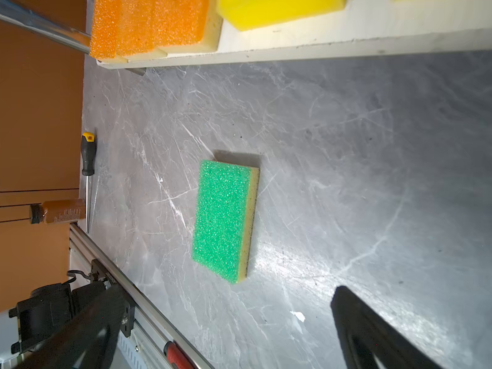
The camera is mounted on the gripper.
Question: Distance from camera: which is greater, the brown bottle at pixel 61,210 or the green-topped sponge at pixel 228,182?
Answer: The brown bottle

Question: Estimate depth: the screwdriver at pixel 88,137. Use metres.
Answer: About 0.483 m

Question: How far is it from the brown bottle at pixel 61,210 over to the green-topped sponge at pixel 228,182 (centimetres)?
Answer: About 50.7 cm

